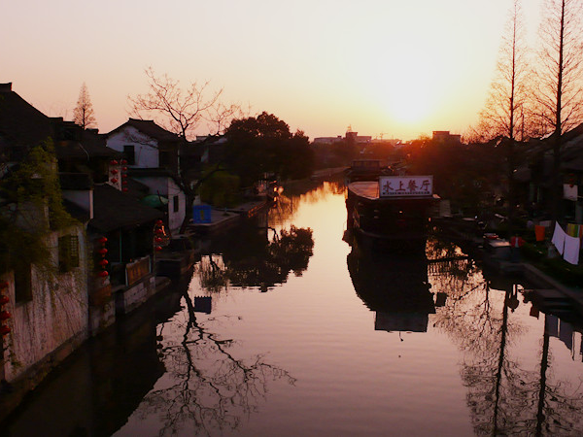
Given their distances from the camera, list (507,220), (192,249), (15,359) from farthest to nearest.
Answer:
(507,220) > (192,249) > (15,359)

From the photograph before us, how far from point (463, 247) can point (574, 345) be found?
2102 cm

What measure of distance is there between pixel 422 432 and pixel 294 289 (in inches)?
563

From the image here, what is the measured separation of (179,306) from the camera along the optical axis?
76.7 ft

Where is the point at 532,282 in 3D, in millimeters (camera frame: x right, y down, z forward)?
(11096, 2928, 27134)

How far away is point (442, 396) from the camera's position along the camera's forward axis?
47.0ft

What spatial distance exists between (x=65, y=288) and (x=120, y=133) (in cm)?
3055

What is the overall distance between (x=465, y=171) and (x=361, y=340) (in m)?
43.1

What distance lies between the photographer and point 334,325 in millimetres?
20434

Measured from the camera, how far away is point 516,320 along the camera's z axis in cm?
2197

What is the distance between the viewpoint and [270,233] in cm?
4606

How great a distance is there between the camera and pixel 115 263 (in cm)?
2093

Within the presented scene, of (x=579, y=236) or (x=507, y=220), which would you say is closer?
(x=579, y=236)

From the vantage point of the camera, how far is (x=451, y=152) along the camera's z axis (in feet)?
204

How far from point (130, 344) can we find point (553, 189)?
23.0 meters

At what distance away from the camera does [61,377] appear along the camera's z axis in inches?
583

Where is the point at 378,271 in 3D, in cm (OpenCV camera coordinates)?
(468, 286, 3154)

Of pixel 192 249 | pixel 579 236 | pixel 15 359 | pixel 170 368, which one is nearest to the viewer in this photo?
pixel 15 359

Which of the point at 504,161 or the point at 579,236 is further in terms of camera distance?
the point at 504,161

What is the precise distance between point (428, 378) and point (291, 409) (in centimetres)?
424

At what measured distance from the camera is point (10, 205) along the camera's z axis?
12.4m

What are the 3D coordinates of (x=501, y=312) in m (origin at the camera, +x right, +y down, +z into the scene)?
(8.33, 3.72, 23.36)

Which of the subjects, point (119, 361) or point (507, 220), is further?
point (507, 220)
